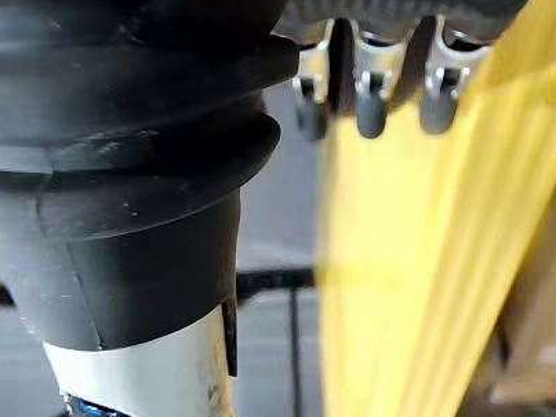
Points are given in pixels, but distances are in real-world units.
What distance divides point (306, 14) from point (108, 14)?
5.3cm

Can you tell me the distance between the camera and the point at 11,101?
0.045 metres

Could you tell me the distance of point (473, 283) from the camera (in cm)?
16.6

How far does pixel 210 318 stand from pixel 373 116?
0.339 feet

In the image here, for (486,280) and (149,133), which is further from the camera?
(486,280)

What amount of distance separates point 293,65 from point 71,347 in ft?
0.178

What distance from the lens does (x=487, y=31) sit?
0.308 ft

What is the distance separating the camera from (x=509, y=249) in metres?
0.156

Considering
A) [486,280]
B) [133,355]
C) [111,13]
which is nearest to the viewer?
[111,13]

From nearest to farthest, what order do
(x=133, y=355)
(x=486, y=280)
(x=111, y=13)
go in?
(x=111, y=13) → (x=133, y=355) → (x=486, y=280)

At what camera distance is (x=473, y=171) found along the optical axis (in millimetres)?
136

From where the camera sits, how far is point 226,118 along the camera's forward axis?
59mm

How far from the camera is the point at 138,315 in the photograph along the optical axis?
6.4cm

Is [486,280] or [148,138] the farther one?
[486,280]

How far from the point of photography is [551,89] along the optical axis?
0.120 m

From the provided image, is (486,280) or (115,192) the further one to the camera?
(486,280)

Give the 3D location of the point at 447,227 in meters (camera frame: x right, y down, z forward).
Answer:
(0.063, 0.007, 0.150)

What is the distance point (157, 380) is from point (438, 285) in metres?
0.128

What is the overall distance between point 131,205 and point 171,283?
1.7 cm

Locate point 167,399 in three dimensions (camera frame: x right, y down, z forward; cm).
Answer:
(-1.8, 3.1, 7.3)

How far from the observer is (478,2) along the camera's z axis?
80mm

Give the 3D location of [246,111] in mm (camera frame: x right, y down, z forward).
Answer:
(-5, -15, 62)

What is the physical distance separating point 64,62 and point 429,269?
15.2 centimetres
